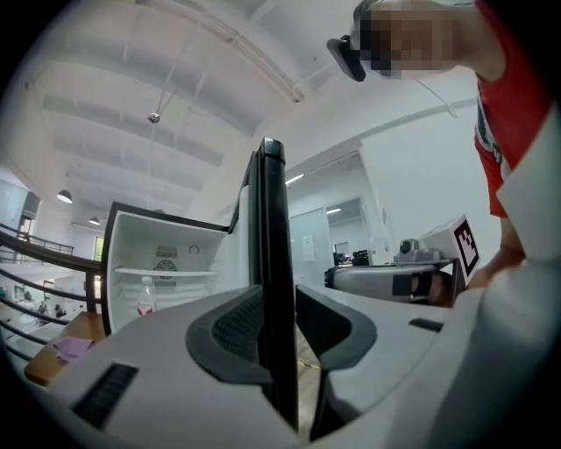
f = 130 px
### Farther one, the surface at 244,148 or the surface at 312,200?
surface at 312,200

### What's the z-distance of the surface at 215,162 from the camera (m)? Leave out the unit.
3.35

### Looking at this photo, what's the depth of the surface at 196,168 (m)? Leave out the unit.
3.46

